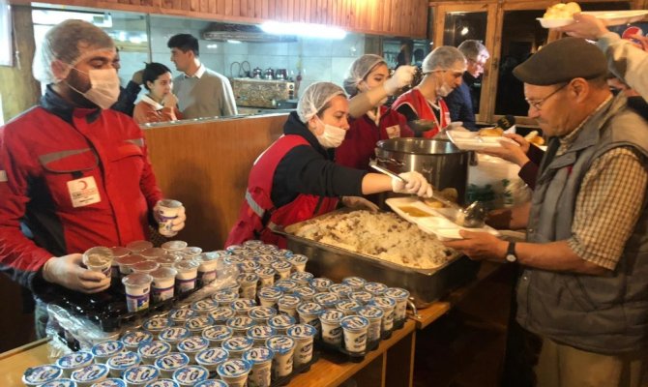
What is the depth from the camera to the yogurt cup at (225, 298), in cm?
136.9
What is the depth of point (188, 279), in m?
1.33
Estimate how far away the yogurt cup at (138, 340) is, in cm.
115.1
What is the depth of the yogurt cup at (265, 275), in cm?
149.4
